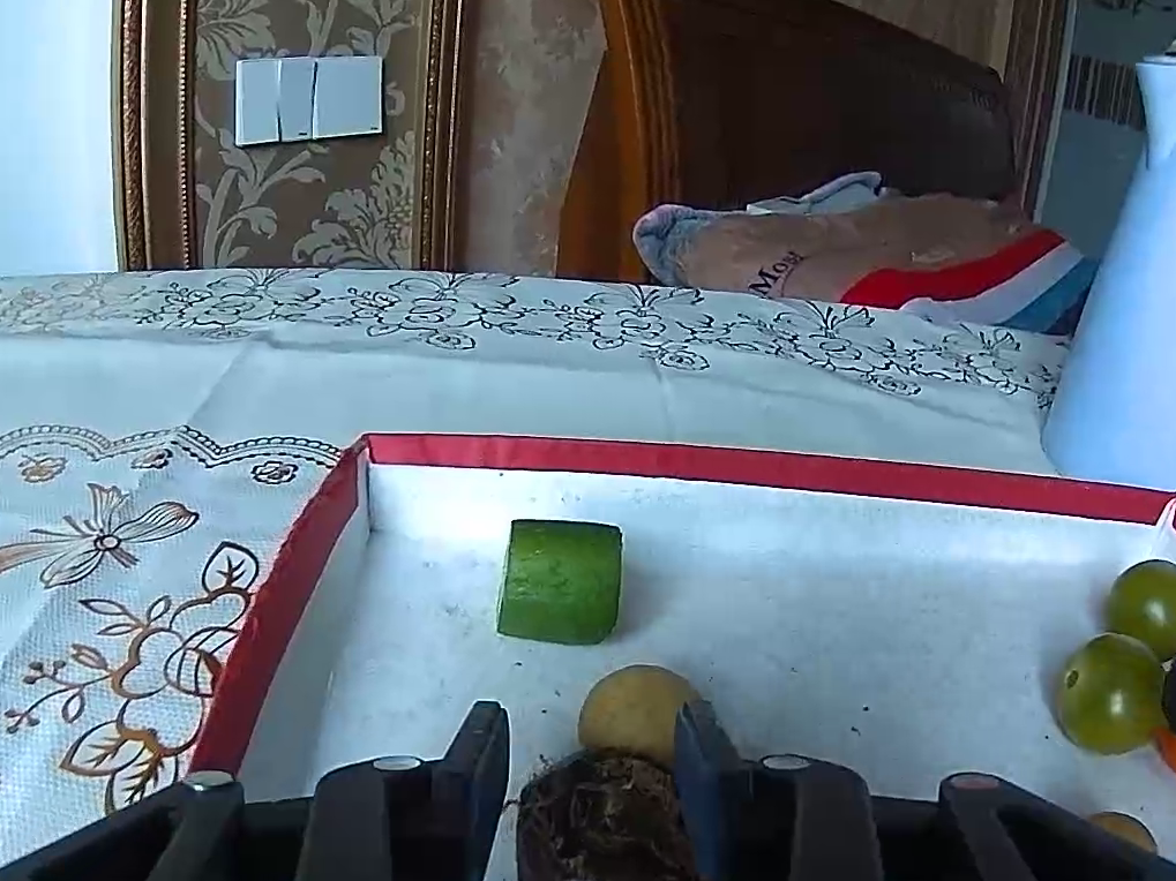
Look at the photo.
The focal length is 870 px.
A gripper closing on the green cut chunk needs an opening of about 0.03m.
